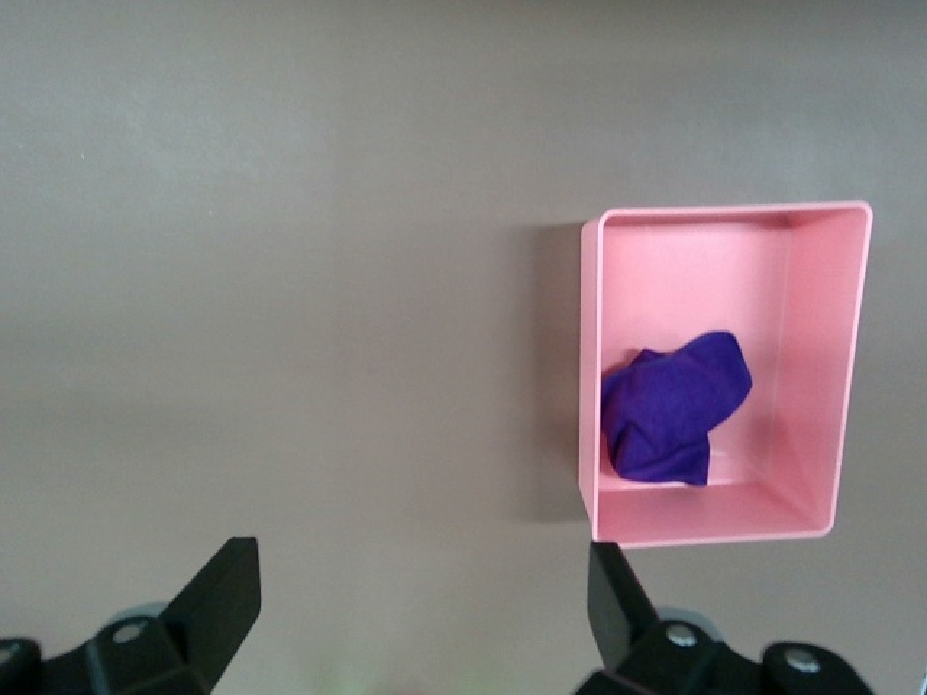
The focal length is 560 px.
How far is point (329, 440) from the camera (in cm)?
61.0
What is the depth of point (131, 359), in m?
0.58
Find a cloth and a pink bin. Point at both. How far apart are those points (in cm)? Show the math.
Cloth: pixel (674, 406), depth ~ 58.3 cm
Pink bin: pixel (817, 362), depth ~ 55.3 cm
Gap across the image ~ 14.1 cm
Depth gap = 58.3 - 55.3 = 3.0 cm
Total distance = sqrt(gap across the image**2 + depth gap**2) = sqrt(14.1**2 + 3.0**2) = 14.4 cm
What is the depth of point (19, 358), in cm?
57.7
